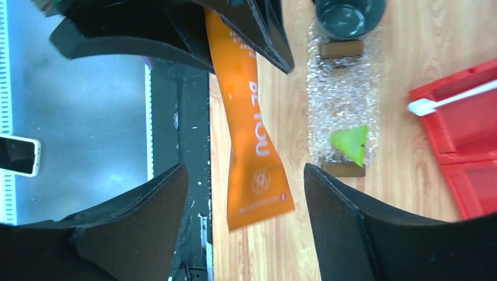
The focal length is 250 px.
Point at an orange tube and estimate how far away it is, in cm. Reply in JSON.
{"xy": [259, 195], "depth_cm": 14.2}
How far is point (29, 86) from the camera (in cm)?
55.2
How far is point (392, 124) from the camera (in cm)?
41.3
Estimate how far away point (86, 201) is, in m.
0.531
